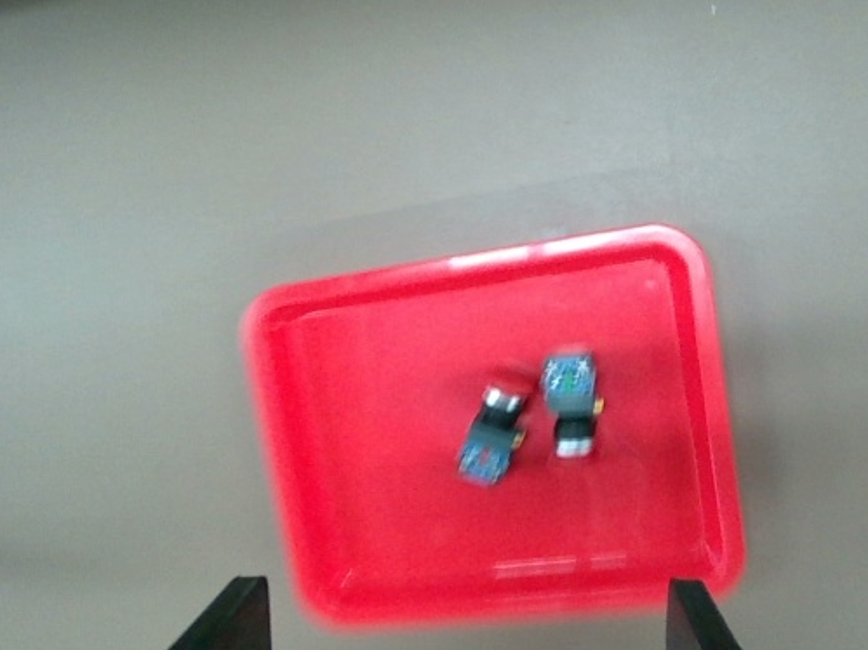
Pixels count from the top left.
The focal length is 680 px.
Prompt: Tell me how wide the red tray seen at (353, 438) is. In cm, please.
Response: 33.1 cm

